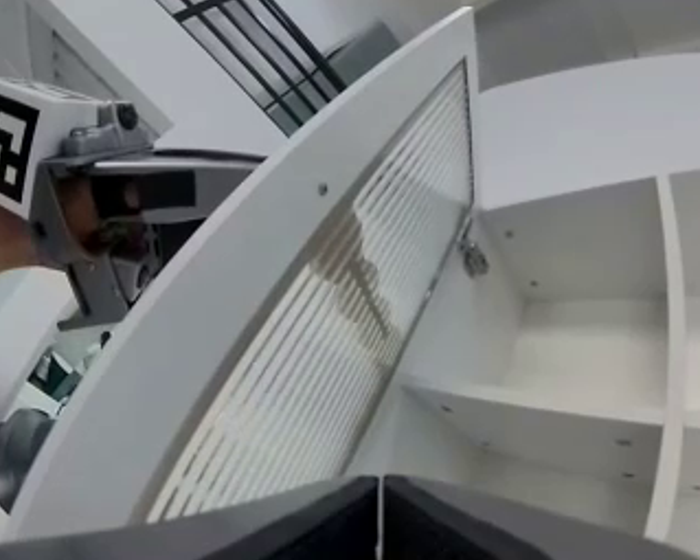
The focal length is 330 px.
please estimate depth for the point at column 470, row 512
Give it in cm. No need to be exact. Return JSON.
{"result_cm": 7}
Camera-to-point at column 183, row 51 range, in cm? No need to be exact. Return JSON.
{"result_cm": 157}
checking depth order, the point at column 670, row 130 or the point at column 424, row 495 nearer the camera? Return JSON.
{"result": "point at column 424, row 495"}
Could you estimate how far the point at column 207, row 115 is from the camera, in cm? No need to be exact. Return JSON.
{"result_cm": 163}
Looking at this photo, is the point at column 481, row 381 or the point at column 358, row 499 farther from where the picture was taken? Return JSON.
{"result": "point at column 481, row 381"}
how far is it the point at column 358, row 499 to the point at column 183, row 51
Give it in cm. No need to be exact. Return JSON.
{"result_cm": 219}
